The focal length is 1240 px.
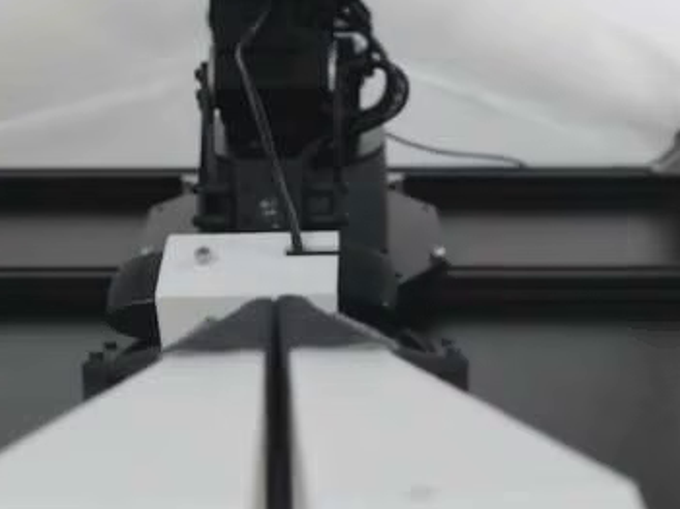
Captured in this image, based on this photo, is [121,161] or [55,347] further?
[121,161]

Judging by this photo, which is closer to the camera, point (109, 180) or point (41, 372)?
point (41, 372)

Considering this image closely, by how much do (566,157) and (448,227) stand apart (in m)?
0.163

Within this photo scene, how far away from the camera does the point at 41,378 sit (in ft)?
2.280

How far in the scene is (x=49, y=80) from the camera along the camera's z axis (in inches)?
36.95

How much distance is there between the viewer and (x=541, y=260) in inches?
32.32

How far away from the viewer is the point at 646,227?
867 millimetres

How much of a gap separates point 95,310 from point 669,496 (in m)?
0.355

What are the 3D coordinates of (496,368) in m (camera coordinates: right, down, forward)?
(0.089, 0.065, 0.707)

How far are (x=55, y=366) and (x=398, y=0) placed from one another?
393 mm

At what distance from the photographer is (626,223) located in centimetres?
87.0

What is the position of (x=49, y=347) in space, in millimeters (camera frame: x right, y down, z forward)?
(-171, 55, 723)

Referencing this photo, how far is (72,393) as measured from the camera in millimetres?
681

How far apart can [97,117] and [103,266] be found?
0.207 meters

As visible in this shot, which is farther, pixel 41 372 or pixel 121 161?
pixel 121 161

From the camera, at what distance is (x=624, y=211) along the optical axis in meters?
0.886

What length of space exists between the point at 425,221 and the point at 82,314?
0.745ft

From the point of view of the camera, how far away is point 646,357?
718mm

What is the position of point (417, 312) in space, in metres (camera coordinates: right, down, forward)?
(0.047, 0.036, 0.761)

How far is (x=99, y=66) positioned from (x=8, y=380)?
1.066ft

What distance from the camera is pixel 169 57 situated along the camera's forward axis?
3.071ft
